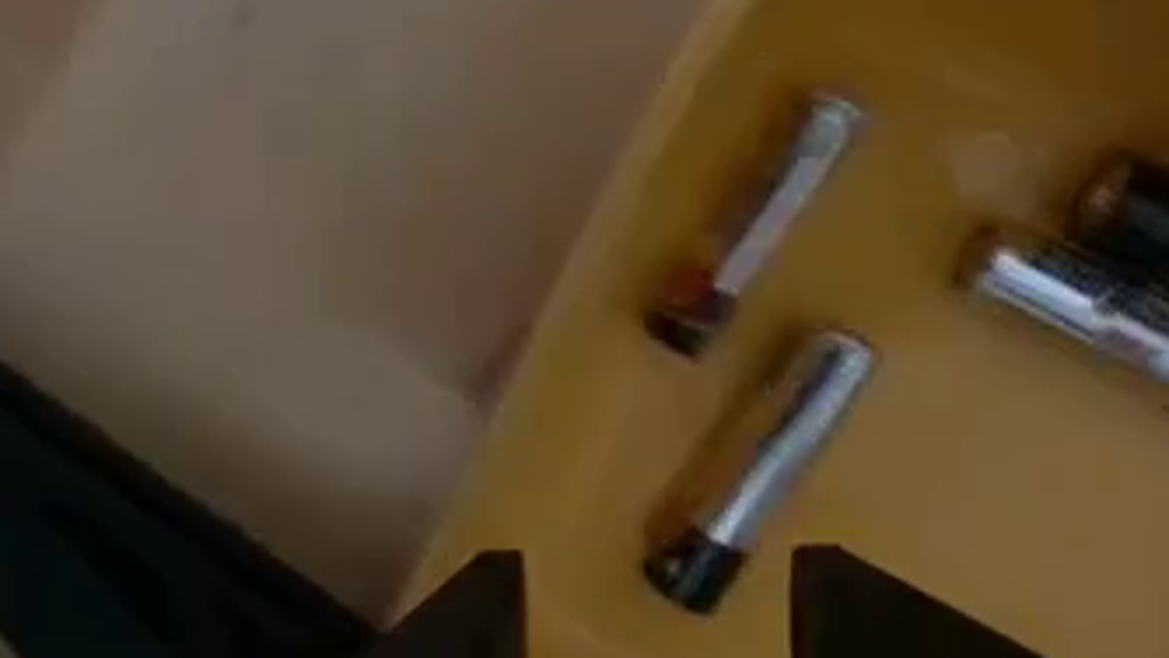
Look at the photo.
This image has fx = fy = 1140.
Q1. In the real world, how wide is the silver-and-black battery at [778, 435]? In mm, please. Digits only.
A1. 14

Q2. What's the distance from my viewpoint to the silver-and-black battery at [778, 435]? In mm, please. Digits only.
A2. 175

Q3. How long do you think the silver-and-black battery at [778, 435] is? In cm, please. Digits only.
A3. 5.0

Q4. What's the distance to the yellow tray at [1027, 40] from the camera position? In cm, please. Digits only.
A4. 15.3

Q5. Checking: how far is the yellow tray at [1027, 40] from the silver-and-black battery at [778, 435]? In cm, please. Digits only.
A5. 6.6

